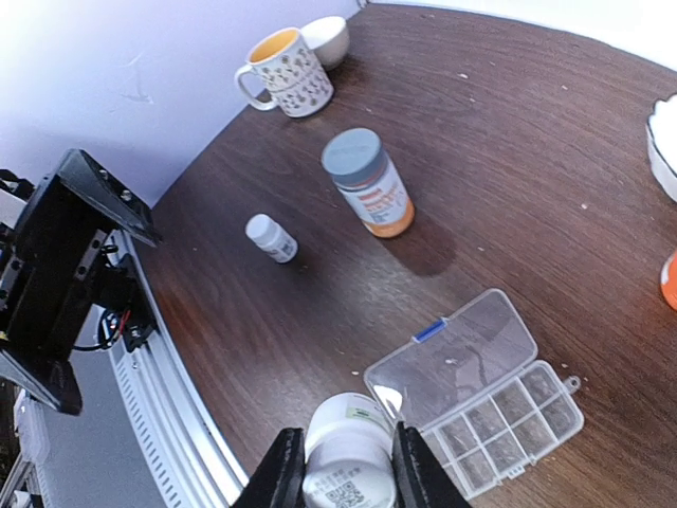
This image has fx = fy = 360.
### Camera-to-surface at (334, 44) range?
51.6 centimeters

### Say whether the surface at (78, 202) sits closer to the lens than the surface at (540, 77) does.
yes

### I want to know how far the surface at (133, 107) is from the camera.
54.5 centimeters

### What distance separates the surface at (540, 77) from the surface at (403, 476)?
47.6 centimeters

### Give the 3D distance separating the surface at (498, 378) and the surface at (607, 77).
39.5 centimeters

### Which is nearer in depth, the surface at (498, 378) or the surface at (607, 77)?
the surface at (498, 378)

